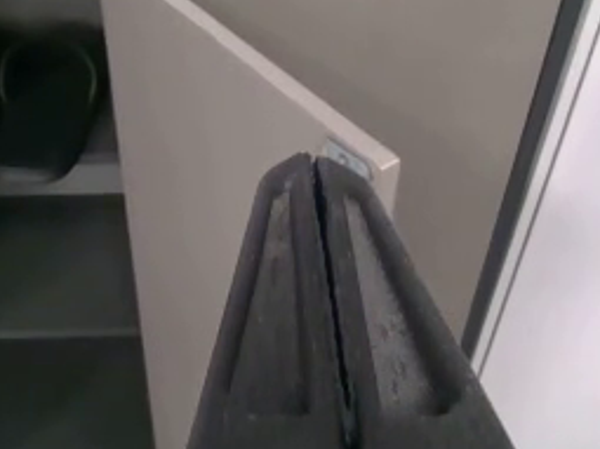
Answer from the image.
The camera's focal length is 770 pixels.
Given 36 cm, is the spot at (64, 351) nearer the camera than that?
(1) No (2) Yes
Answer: 1
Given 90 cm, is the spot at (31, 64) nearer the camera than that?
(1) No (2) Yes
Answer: 2
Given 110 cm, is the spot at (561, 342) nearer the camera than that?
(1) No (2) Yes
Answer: 2
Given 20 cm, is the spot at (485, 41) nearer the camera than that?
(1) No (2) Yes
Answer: 1
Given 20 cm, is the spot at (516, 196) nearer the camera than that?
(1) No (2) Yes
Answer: 1
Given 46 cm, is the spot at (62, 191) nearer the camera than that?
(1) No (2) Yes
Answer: 1
